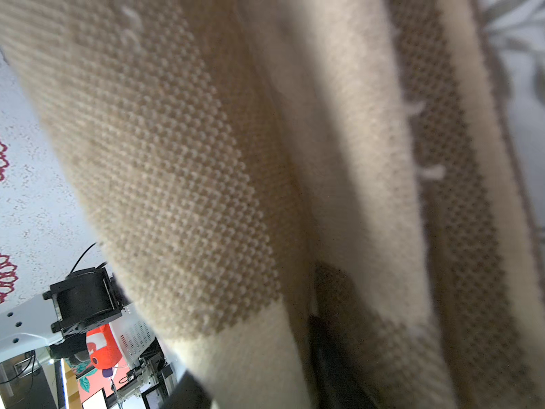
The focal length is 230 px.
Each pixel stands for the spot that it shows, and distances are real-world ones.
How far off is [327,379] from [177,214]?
0.060 m

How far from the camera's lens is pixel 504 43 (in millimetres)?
50

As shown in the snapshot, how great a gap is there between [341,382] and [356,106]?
68 mm

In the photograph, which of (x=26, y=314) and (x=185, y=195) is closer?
(x=185, y=195)

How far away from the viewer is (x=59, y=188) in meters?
0.550

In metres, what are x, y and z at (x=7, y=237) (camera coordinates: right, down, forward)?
(-0.619, 0.072, 0.519)

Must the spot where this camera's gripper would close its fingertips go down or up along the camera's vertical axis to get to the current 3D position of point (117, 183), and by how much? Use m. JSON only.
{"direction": "up", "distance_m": 0.054}

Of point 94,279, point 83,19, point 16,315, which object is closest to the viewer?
point 83,19

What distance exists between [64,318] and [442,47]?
0.484 meters

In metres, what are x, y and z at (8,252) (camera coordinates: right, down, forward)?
(-0.630, 0.106, 0.532)

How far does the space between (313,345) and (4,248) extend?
0.788 metres

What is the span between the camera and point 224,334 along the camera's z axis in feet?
0.189

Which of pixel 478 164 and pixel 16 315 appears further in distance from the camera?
pixel 16 315

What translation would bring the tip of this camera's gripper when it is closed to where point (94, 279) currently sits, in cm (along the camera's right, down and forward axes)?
(-29.5, 6.7, 27.9)

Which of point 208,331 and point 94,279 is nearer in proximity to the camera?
point 208,331

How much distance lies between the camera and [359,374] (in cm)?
6.8

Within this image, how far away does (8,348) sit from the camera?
295mm

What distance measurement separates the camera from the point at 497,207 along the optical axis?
0.057 meters

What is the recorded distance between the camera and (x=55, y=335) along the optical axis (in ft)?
1.084

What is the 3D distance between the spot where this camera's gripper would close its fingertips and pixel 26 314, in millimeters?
409

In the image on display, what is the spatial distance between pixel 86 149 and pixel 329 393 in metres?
0.084

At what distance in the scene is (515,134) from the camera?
0.053 m

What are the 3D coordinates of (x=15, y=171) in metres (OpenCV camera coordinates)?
(-0.564, -0.068, 0.486)

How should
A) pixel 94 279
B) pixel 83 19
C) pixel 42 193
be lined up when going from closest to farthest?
pixel 83 19
pixel 94 279
pixel 42 193

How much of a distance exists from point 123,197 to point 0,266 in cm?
79.2

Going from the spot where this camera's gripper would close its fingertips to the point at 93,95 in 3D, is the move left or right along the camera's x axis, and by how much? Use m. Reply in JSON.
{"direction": "left", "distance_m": 0.036}

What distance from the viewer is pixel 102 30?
4.5 centimetres
